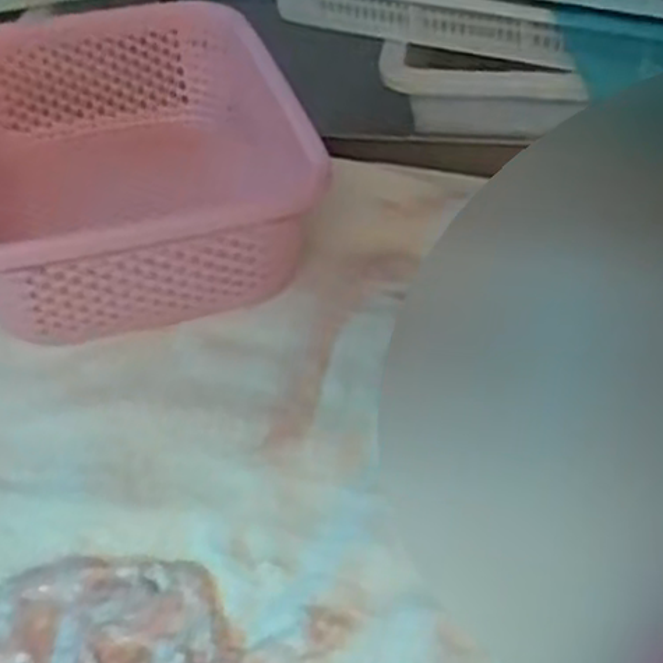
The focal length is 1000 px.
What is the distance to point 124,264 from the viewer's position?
0.61 meters

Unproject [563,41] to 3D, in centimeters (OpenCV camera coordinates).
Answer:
(18.5, -23.1, 78.0)

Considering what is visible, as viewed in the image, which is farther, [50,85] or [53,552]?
[50,85]

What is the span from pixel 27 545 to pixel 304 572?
0.16 m

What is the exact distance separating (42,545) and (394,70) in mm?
474

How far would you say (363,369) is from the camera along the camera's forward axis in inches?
25.32

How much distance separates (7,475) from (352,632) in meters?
0.23

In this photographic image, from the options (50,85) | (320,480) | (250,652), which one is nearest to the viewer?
(250,652)

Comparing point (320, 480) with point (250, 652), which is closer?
point (250, 652)

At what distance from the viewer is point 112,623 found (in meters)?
0.54

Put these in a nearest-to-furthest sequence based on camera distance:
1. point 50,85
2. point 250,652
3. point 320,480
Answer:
point 250,652 < point 320,480 < point 50,85

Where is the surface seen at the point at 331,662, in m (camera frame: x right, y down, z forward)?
(0.001, 0.175, 0.535)

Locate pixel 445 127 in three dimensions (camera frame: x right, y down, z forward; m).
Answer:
(0.100, -0.177, 0.857)

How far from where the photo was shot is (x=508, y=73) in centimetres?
81.0

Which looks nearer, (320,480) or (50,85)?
(320,480)

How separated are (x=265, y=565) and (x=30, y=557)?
13.6cm

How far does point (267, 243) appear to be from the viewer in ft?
2.10

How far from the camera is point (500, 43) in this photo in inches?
31.97

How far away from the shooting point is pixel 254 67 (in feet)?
2.66

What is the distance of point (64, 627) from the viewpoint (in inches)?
21.62

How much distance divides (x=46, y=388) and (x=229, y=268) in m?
0.14

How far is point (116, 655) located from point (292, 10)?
0.59 metres

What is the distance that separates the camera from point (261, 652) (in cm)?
53.7
